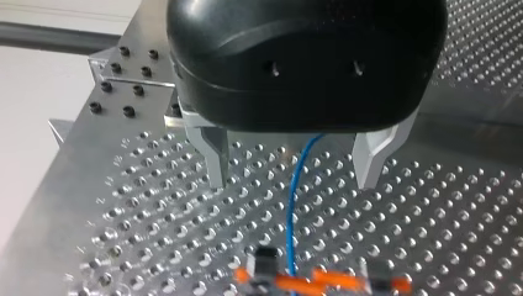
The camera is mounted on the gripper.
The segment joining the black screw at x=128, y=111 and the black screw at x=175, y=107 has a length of 1.6 inches.
